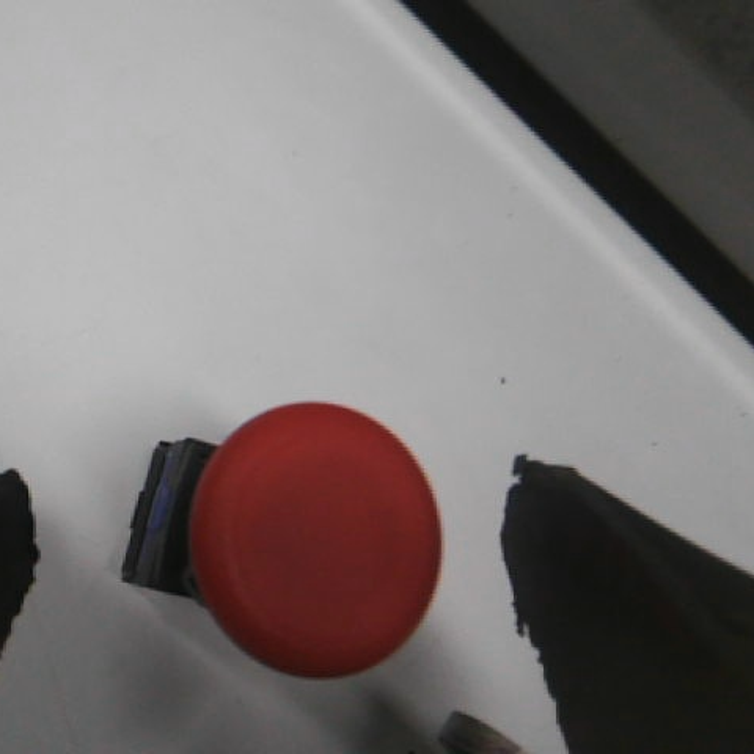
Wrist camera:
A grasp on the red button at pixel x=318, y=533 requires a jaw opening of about 37 millimetres.
